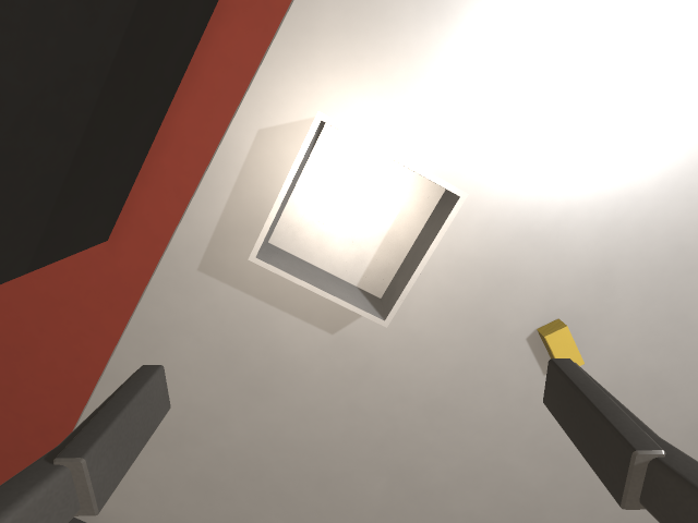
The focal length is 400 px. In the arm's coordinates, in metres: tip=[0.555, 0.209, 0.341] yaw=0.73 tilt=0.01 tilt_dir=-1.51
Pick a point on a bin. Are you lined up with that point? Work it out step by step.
Bin: pixel (356, 221)
Spot straight below the gripper: (353, 208)
Offset right in the image ≈ 0.003 m
Offset up in the image ≈ -0.013 m
Image right, in the arm's axes = (cos(yaw), sin(yaw)) = (cos(0.73), sin(0.73)) = (0.745, 0.667)
Image up, in the arm's axes = (-sin(yaw), cos(yaw)) = (-0.667, 0.745)
Move = offset right * image right + offset up * image up = 0.003 * (0.745, 0.667) + (-0.013) * (-0.667, 0.745) = (0.011, -0.008) m
Target = tip + move = (0.555, 0.209) + (0.011, -0.008) = (0.566, 0.201) m
Distance to move = sqrt(0.011^2 + (-0.008)^2) = 0.014 m
Lined up (within 0.02 m)? 0.014 < 0.02, so yes
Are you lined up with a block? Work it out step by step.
Block: pixel (560, 341)
Spot straight below the gripper: (353, 208)
Offset right in the image ≈ 0.223 m
Offset up in the image ≈ -0.146 m
Image right, in the arm's axes = (cos(yaw), sin(yaw)) = (cos(0.73), sin(0.73)) = (0.745, 0.667)
Image up, in the arm's axes = (-sin(yaw), cos(yaw)) = (-0.667, 0.745)
Move = offset right * image right + offset up * image up = 0.223 * (0.745, 0.667) + (-0.146) * (-0.667, 0.745) = (0.264, 0.040) m
Target = tip + move = (0.555, 0.209) + (0.264, 0.040) = (0.819, 0.249) m
Distance to move = sqrt(0.264^2 + 0.040^2) = 0.267 m
Lined up (within 0.02 m)? 0.267 >= 0.02, so no
